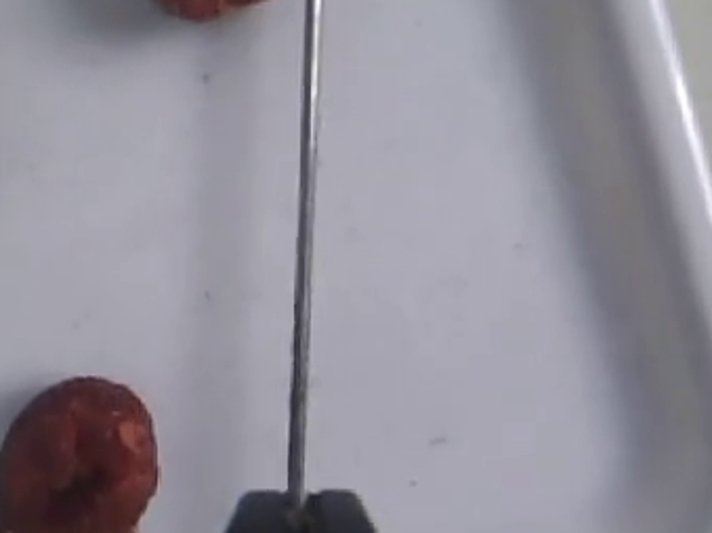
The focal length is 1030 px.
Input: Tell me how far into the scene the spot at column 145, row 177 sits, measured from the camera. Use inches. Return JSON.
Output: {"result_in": 6.4}
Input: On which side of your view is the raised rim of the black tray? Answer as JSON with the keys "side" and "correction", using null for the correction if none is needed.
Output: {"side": "right", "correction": "The tray is white, not black."}
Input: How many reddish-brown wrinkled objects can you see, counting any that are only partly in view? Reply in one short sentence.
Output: There are two reddish-brown wrinkled objects in view.
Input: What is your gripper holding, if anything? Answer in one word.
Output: Skewer
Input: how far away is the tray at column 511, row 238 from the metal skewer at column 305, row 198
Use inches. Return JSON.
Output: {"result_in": 1.3}
